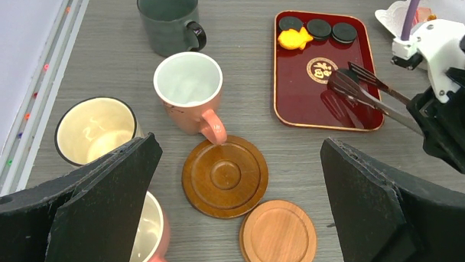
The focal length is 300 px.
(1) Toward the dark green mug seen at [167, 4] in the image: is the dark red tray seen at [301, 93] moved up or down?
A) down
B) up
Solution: B
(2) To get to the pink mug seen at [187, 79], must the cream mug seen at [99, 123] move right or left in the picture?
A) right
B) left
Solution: A
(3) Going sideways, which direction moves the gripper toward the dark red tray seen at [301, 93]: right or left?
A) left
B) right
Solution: B
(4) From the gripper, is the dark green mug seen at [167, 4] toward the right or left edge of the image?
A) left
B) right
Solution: A
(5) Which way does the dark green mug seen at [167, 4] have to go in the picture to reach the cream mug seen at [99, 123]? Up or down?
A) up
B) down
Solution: B
